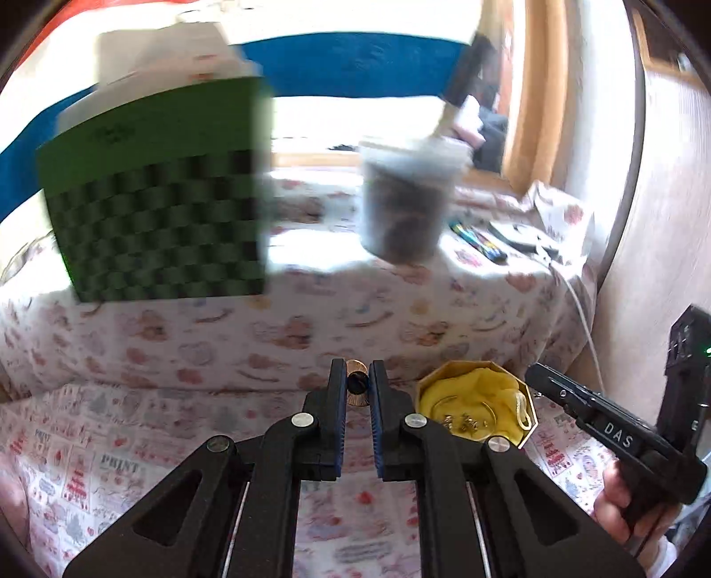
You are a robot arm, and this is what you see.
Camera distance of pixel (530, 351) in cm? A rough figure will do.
29 centimetres.
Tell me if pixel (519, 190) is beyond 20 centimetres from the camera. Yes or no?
Yes.
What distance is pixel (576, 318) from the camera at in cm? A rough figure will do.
30 centimetres.
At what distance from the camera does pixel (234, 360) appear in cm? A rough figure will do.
23 centimetres.
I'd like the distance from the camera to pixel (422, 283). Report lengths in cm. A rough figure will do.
21 centimetres.
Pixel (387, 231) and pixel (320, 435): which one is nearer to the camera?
Pixel (320, 435).
